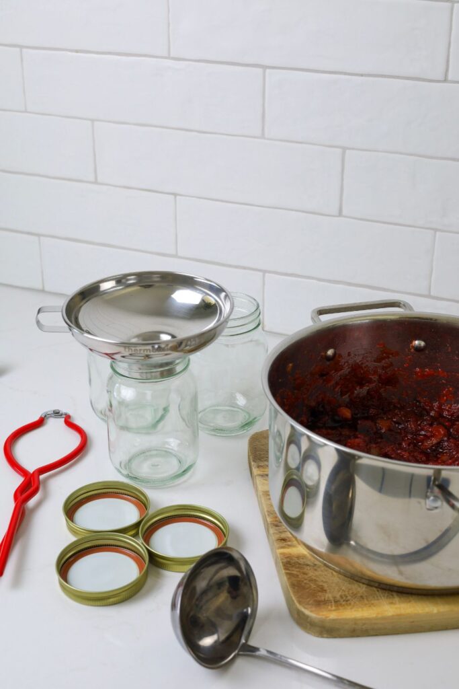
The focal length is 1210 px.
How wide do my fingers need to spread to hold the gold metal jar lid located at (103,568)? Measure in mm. 74 millimeters.
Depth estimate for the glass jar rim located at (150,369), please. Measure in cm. 104.7 centimeters.
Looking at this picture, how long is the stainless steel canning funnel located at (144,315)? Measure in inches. 7.0 inches.
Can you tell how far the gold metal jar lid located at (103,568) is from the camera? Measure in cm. 98.8 centimeters.
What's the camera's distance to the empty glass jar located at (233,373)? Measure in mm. 1172 millimeters.
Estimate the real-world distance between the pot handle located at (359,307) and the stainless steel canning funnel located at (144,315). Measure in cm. 19.5 centimeters.
